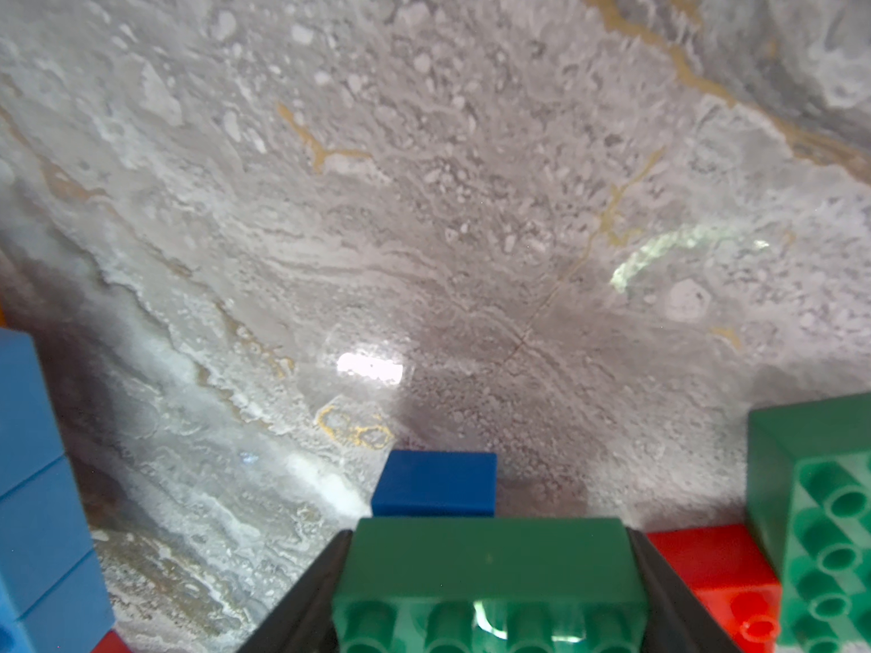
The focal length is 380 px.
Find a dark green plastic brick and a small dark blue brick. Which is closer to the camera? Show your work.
Dark green plastic brick: at (491, 590), depth ≈ 7.6 cm
Small dark blue brick: at (434, 482), depth ≈ 10.2 cm
Compare the depths: 7.6 < 10.2
Answer: dark green plastic brick
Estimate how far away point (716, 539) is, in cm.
11.5
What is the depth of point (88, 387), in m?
0.11
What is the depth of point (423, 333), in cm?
9.9
